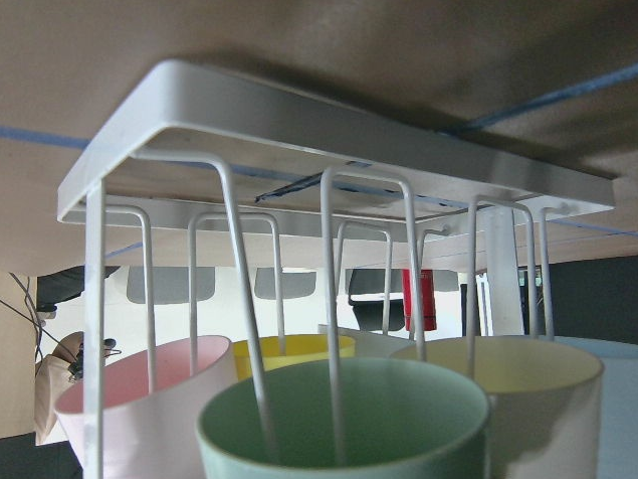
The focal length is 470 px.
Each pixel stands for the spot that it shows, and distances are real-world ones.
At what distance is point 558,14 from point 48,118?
12.5cm

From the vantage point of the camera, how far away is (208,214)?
209 mm

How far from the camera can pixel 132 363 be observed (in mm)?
240

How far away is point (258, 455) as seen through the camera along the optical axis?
13.4 cm

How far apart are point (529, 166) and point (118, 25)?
0.514ft

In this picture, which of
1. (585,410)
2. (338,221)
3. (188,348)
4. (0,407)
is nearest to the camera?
(585,410)

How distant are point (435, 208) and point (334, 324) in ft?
0.534

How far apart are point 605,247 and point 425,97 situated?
0.600 meters

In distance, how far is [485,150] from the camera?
16.8 centimetres

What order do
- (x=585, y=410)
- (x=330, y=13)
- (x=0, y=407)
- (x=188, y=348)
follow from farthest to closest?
(x=0, y=407) > (x=188, y=348) > (x=585, y=410) > (x=330, y=13)

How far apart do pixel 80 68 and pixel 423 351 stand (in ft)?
0.457

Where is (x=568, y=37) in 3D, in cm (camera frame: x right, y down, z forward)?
(5.2, -4.2, 9.8)

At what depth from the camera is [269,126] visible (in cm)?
11.1

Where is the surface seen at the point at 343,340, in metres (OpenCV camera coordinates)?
(0.013, 0.056, 0.259)

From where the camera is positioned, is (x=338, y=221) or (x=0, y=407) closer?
(x=338, y=221)

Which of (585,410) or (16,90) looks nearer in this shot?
(16,90)

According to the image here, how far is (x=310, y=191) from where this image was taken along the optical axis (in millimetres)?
228

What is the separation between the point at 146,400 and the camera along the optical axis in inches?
6.82

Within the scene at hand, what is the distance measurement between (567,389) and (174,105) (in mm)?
135

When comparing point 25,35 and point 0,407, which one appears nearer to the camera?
point 25,35

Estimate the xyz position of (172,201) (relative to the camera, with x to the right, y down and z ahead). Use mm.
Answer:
(-72, -18, 228)

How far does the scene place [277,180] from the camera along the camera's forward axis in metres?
0.203

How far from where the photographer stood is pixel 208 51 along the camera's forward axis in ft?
0.320
